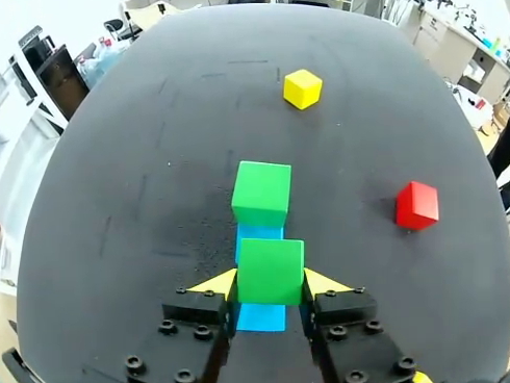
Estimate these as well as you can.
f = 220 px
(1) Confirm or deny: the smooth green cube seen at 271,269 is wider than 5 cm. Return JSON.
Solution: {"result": false}
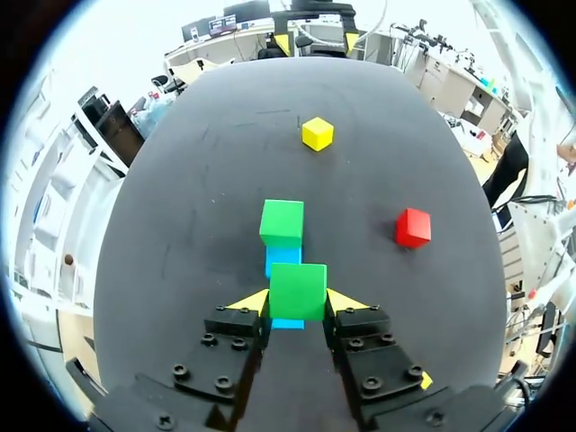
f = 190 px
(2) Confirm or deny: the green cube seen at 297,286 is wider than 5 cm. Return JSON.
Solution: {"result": false}
